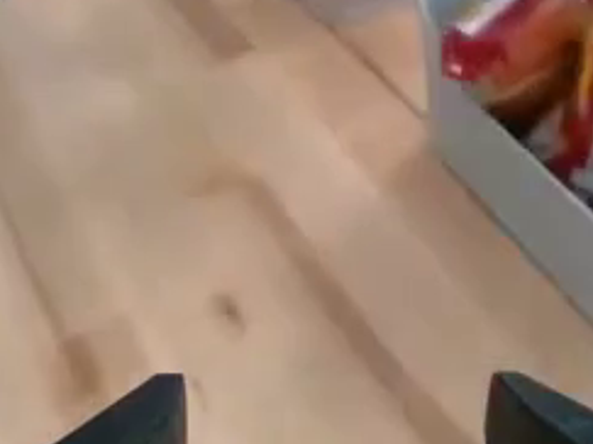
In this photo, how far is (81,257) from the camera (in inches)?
14.68

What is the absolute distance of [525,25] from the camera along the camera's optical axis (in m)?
0.300

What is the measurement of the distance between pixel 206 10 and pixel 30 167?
0.158m

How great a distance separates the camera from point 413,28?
477 mm

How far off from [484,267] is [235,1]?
256mm

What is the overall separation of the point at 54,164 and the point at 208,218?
0.316 feet

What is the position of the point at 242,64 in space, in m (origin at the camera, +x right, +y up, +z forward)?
(-0.031, 0.089, 0.467)

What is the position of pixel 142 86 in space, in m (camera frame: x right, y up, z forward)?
(-0.088, 0.076, 0.460)

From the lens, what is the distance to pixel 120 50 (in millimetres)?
487

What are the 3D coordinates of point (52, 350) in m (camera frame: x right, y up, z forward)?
(-0.105, -0.055, 0.337)

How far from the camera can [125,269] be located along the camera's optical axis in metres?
0.366

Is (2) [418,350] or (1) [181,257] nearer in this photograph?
(2) [418,350]

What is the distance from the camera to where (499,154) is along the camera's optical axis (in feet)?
1.102

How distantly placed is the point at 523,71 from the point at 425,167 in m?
0.094

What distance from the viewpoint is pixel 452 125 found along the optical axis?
1.204 feet

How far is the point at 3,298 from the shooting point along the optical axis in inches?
14.15

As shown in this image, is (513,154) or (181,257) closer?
(513,154)

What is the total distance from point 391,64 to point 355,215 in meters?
0.117

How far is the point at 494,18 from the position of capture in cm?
30.1

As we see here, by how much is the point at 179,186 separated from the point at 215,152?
0.096 ft
